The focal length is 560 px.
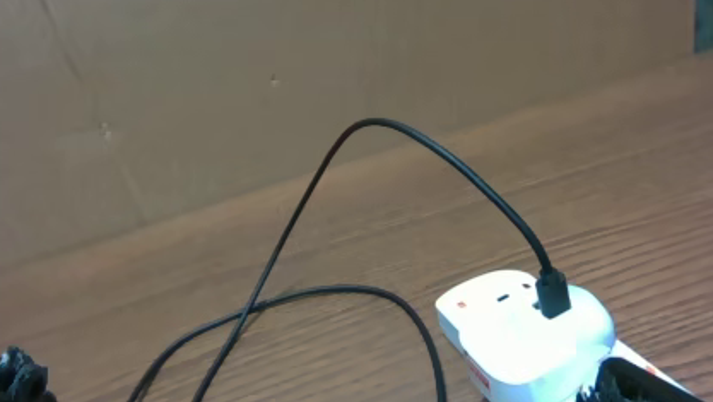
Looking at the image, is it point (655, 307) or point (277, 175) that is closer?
point (655, 307)

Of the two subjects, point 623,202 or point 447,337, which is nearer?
point 447,337

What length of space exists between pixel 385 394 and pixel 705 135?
1.231 feet

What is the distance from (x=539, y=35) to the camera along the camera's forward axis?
0.626 m

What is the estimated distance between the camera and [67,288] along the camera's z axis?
0.549 meters

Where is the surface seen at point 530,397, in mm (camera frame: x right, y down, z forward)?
(81, 92, 266)

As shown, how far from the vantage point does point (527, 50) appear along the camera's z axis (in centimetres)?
63.1

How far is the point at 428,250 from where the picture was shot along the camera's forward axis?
455 mm

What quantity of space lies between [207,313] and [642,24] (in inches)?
22.26

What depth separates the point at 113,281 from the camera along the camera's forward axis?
539mm

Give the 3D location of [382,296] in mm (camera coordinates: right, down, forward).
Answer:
(18, 71, 420)

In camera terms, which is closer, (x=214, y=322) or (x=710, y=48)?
(x=214, y=322)

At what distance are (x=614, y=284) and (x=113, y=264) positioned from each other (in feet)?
1.525

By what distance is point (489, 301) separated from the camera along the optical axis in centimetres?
34.9

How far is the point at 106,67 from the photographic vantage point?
1.850ft

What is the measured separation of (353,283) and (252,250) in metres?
0.126

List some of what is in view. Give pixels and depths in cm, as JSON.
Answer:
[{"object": "adapter", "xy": [527, 337], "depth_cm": 27.5}]

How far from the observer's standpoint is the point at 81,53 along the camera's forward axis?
0.554m
